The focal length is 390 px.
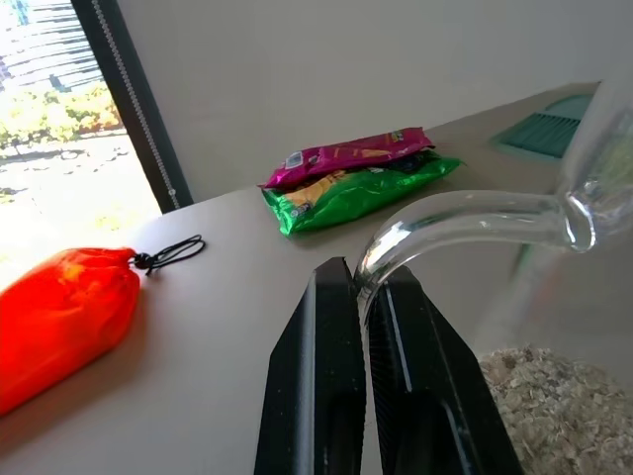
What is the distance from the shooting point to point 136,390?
0.782 ft

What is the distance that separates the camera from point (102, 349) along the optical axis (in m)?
0.262

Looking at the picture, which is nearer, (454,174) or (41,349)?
(41,349)

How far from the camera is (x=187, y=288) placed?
13.15 inches

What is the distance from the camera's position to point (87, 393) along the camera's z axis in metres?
0.244

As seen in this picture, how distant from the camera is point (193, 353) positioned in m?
0.258

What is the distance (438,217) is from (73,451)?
23.4 centimetres

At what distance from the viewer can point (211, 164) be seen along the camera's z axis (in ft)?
2.055

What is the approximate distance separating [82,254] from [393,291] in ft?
0.962

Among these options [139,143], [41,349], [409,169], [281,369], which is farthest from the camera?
[139,143]

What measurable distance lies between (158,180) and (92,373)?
417 mm

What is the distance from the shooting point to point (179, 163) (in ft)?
2.002

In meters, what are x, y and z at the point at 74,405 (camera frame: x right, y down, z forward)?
(-0.149, 0.102, 0.237)

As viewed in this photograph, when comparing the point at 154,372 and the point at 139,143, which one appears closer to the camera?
the point at 154,372

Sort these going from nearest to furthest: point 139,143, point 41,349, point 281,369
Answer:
point 281,369
point 41,349
point 139,143

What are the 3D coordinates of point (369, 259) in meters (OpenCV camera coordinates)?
(0.011, 0.004, 0.082)

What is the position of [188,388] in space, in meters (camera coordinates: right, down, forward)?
(-0.077, 0.089, 0.232)

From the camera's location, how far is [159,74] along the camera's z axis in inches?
22.30

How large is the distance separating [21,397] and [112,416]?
64 mm

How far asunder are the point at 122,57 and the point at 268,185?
323 mm

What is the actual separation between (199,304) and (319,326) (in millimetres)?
261

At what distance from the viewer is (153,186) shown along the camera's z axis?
24.83 inches

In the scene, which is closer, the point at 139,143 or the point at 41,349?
the point at 41,349
